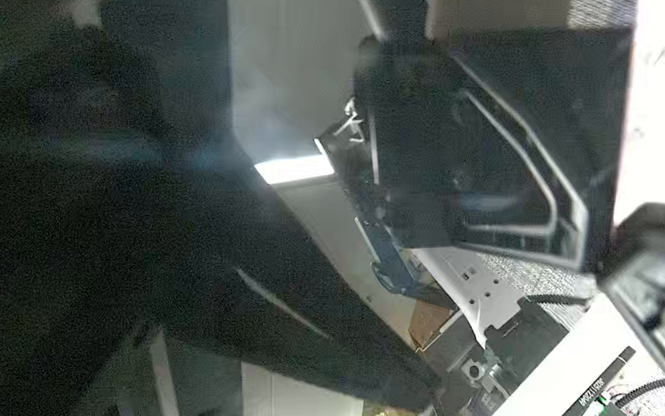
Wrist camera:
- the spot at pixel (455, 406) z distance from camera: 0.106m
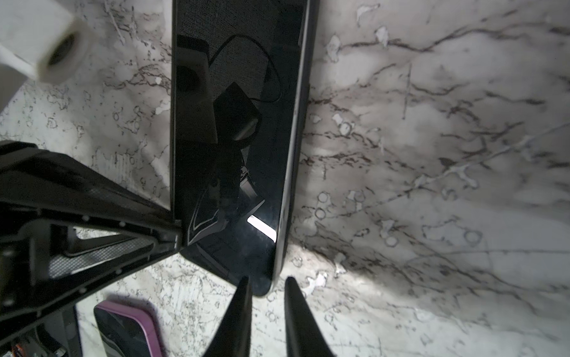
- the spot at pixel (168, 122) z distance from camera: 0.127m
